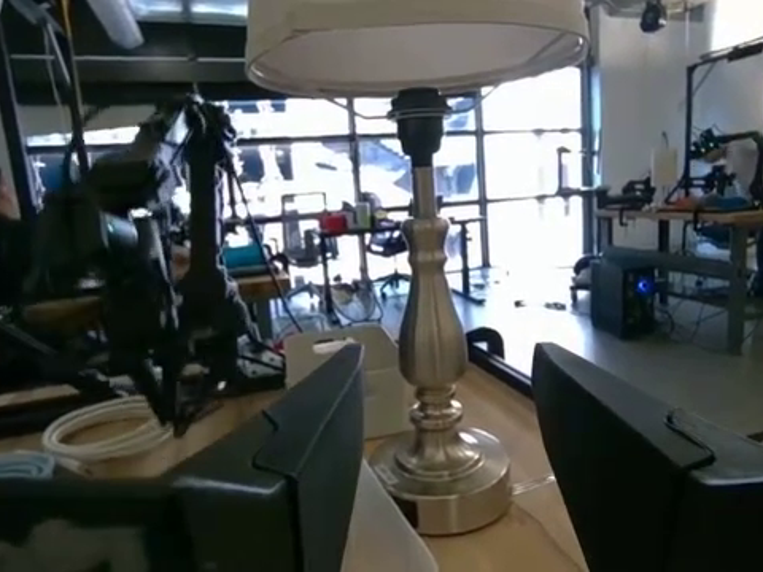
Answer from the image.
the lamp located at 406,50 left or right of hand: left
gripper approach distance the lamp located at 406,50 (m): 0.36
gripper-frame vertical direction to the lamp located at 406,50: up
